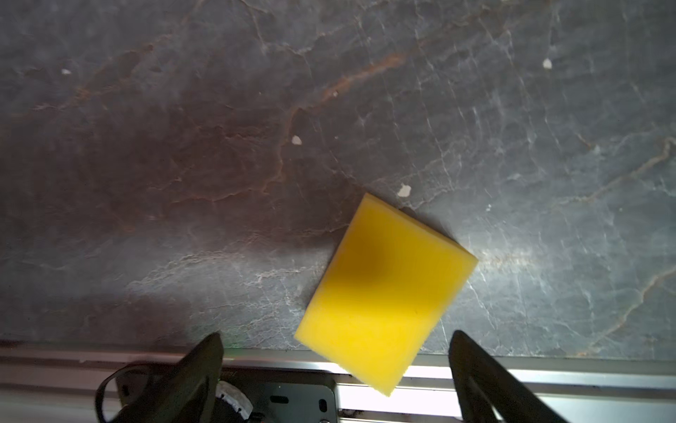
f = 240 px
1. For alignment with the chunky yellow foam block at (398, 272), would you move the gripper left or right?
right
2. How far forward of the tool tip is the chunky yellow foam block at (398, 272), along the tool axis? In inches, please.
1.8 in
